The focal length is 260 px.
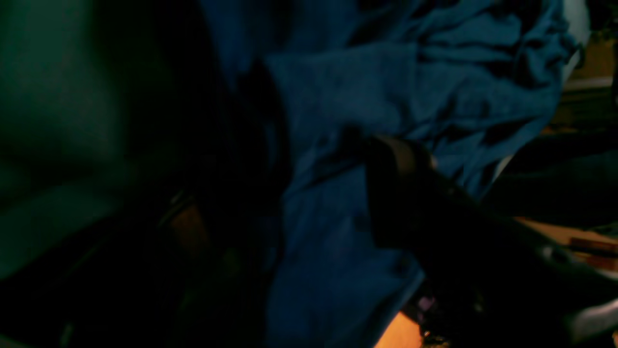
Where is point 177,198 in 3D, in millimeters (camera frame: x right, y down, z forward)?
(-39, 6, 74)

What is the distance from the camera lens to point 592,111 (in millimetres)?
677

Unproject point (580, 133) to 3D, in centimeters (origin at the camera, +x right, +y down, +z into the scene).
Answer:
(74.3, -12.1, 72.1)

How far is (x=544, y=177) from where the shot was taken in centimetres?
72.2

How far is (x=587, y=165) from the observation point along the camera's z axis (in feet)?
2.129

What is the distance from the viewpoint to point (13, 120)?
0.064 m

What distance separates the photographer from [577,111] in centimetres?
69.9

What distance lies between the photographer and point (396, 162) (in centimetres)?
8.6

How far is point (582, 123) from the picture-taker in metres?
0.712

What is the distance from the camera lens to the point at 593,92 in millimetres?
645

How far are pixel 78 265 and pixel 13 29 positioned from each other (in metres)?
0.057

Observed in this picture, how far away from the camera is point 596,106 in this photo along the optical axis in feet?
2.174

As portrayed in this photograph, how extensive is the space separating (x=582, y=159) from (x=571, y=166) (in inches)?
1.09

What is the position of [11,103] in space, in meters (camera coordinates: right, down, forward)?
(-0.074, -0.018, 0.062)
